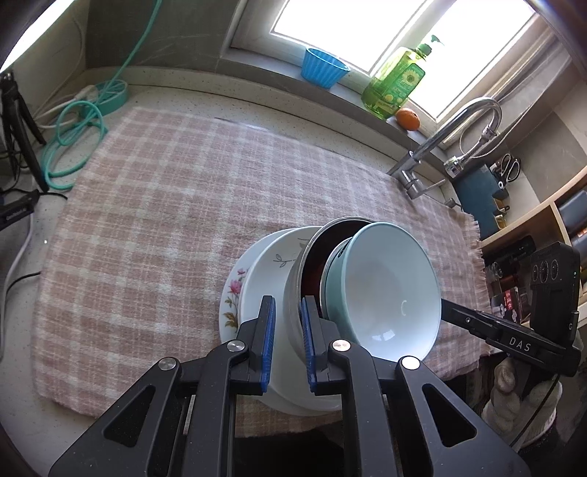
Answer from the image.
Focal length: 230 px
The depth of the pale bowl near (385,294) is 6.7 in.
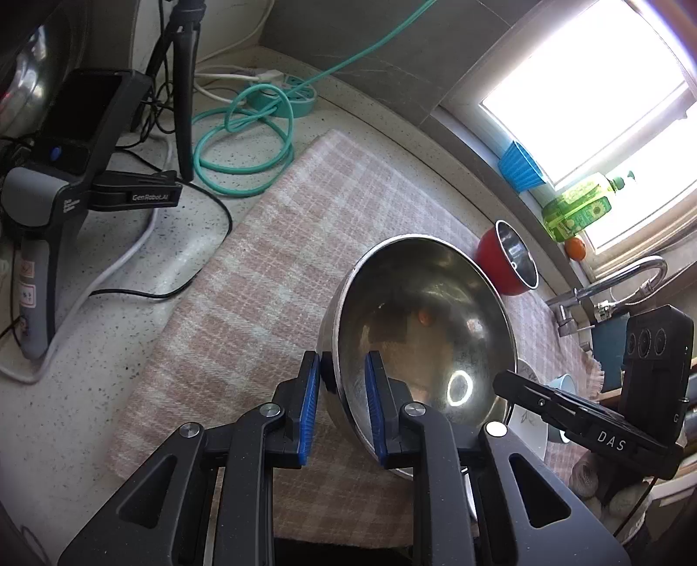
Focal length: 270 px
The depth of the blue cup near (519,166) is 15.8 in.
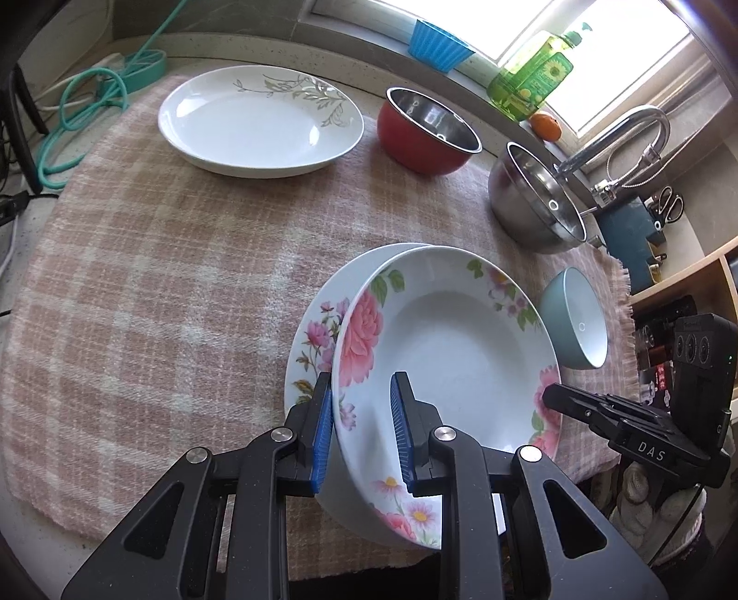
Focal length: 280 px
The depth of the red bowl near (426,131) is 7.9 in.
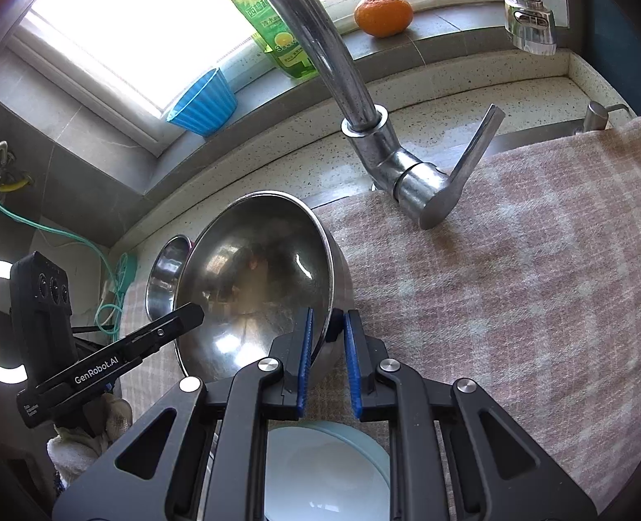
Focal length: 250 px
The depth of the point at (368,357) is 3.3 in.
